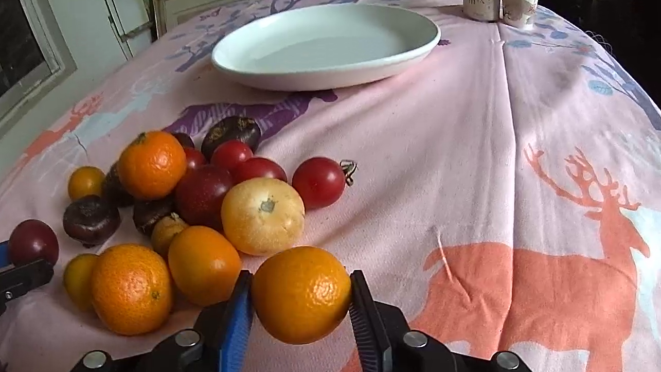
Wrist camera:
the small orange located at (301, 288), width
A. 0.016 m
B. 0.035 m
B
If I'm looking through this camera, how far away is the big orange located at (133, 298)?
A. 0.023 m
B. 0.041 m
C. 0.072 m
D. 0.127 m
D
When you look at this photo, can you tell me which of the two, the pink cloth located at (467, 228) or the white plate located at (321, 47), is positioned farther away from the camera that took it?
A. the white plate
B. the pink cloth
A
